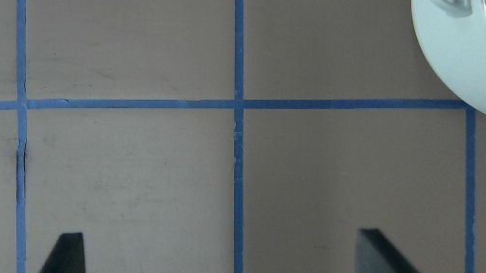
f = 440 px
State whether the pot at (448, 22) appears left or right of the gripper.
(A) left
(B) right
B
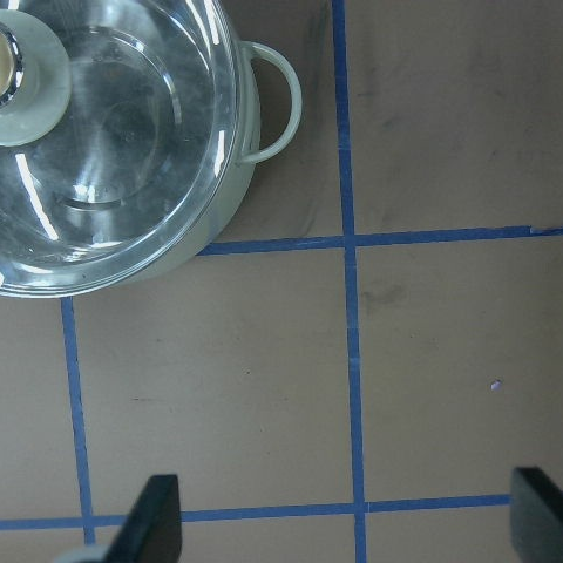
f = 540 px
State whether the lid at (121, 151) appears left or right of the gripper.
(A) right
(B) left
B
